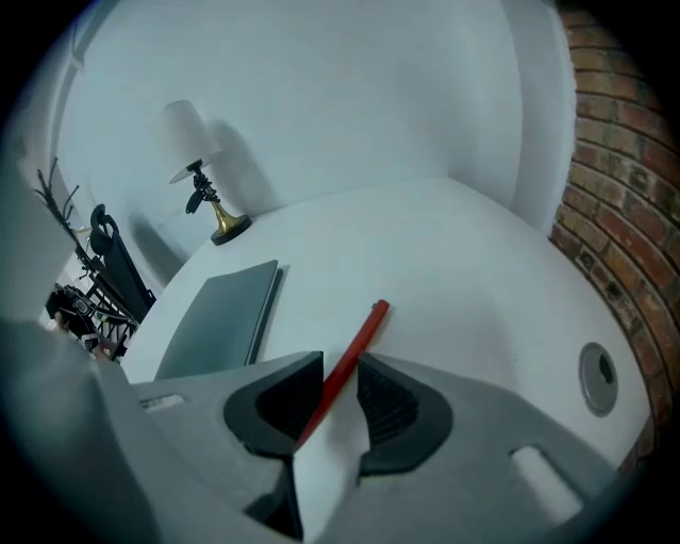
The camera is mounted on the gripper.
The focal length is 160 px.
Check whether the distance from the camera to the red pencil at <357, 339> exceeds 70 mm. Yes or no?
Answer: yes
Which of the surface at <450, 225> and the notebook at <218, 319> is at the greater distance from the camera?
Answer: The surface at <450, 225> is farther.
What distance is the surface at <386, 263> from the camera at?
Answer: The depth is 189 mm.
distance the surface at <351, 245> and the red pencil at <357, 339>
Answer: Around 141 mm.
